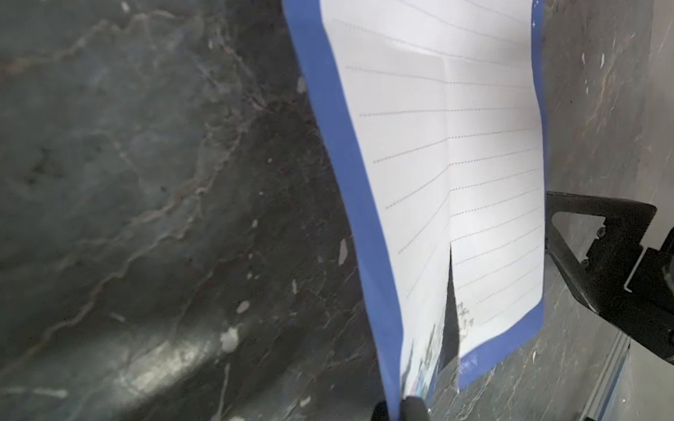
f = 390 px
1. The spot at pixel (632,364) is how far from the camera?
537 millimeters
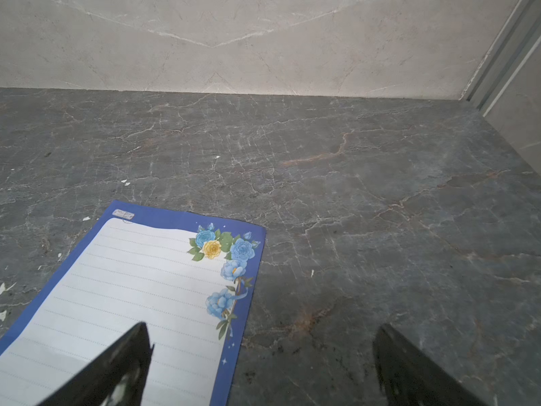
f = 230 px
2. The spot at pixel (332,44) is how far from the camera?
363 millimeters
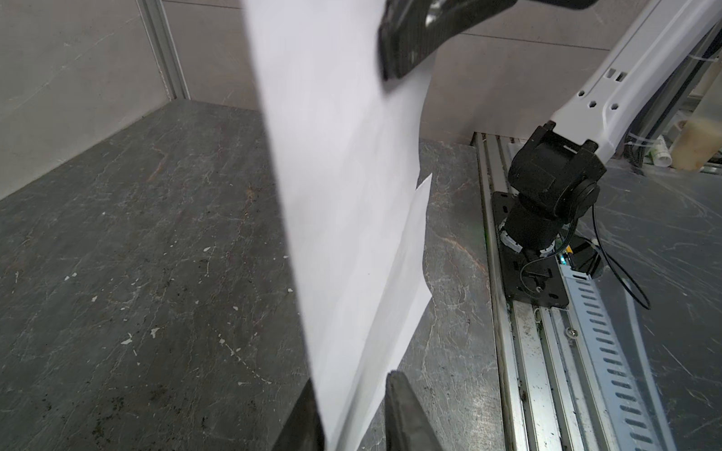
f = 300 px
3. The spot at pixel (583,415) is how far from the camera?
286 millimeters
